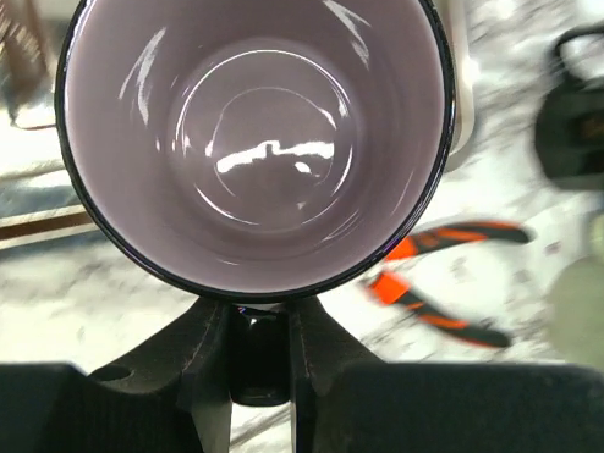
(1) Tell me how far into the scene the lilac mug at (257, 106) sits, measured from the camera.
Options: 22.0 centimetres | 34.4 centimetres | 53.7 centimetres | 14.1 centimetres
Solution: 14.1 centimetres
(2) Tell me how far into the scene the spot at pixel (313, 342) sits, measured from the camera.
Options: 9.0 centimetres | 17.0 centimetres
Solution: 9.0 centimetres
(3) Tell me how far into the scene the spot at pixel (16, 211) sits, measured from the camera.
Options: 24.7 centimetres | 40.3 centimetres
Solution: 24.7 centimetres
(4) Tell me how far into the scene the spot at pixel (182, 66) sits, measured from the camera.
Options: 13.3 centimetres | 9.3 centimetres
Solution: 13.3 centimetres
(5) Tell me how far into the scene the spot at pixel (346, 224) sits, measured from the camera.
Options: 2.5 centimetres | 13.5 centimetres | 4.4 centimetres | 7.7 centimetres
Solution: 13.5 centimetres
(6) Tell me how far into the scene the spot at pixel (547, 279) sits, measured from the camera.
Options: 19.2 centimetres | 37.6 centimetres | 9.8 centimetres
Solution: 37.6 centimetres
